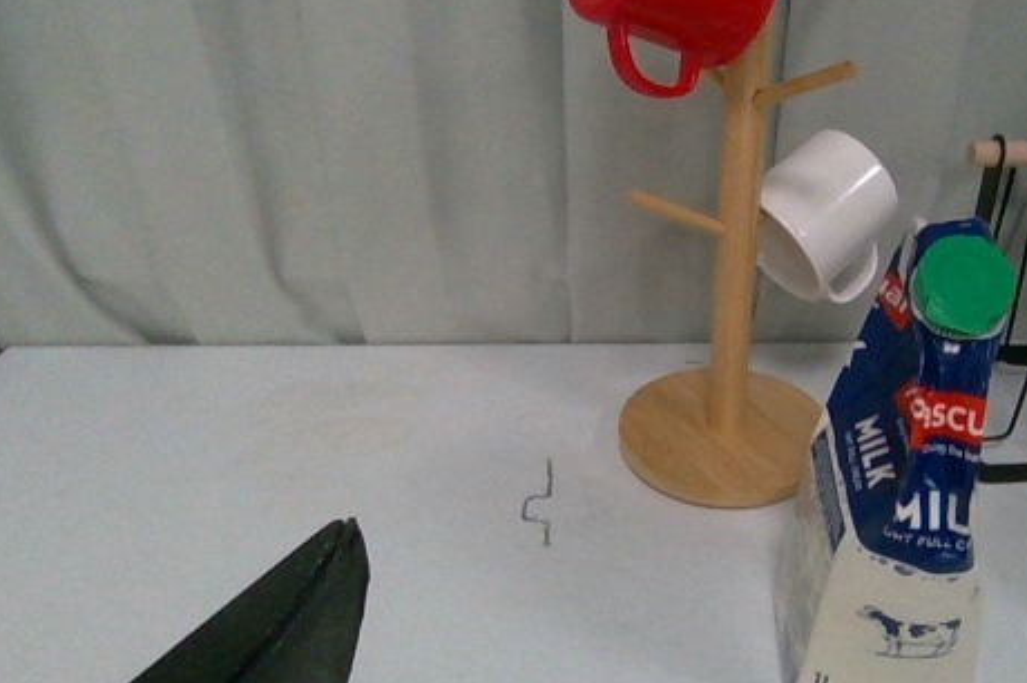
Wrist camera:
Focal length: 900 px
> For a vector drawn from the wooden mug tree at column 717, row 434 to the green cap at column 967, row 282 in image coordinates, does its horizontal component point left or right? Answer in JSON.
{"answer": "right"}
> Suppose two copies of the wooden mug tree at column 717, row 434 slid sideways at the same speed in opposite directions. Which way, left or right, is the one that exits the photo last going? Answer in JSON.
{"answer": "left"}
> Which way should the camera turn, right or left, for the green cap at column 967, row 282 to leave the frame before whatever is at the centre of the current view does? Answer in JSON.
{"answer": "left"}
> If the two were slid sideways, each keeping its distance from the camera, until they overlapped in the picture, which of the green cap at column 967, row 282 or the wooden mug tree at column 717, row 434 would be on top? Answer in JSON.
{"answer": "the green cap"}
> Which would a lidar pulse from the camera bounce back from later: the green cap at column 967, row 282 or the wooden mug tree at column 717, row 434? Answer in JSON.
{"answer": "the wooden mug tree"}
